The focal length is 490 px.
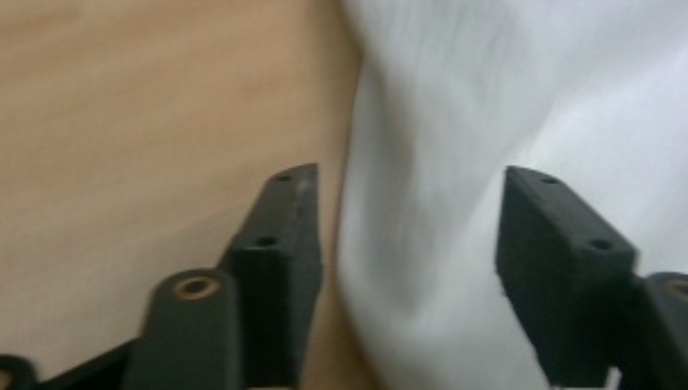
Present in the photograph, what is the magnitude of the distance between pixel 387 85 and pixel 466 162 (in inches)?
1.49

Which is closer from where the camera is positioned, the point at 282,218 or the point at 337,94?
the point at 282,218

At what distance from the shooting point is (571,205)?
0.283 ft

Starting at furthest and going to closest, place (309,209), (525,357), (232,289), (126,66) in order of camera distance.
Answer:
(126,66) → (525,357) → (309,209) → (232,289)

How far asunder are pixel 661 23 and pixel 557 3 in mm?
53

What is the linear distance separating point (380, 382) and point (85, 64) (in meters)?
0.13

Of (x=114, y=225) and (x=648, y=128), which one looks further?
(x=648, y=128)

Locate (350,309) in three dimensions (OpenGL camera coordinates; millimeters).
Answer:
(2, -32, -138)

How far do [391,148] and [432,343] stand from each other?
0.06 m

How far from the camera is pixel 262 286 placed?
76mm

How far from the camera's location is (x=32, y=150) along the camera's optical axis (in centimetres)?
14.6

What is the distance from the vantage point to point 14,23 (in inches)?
6.48

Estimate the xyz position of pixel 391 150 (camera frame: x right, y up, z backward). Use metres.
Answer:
(0.016, 0.014, -0.160)

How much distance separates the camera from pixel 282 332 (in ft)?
0.26

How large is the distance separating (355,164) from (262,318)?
8.7 centimetres

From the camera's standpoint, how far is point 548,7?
190mm

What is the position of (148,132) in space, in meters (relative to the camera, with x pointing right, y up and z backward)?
(-0.059, 0.019, -0.153)

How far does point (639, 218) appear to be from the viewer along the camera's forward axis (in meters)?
0.17

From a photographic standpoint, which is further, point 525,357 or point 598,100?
point 598,100

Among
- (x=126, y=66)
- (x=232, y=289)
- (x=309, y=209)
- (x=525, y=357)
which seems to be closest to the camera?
(x=232, y=289)

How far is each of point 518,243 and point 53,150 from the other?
131 mm

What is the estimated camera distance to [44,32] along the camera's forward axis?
0.17 metres

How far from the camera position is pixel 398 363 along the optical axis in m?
0.13
